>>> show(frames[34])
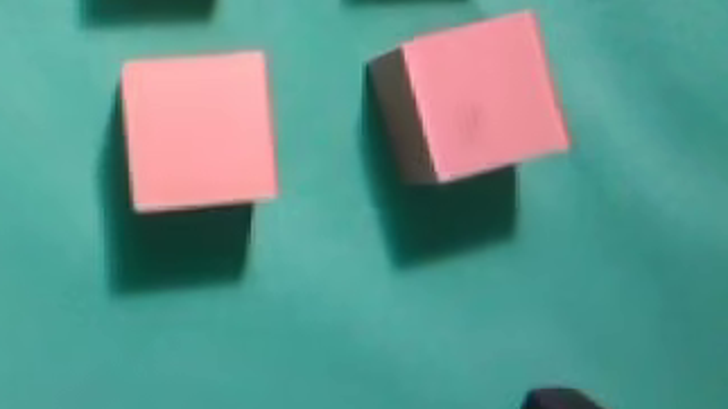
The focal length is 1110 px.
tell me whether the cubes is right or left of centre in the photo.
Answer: left
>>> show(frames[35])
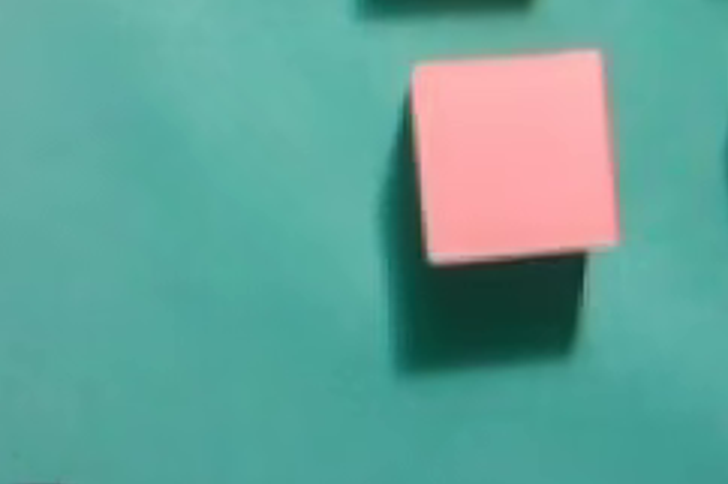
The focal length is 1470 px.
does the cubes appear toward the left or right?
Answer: right
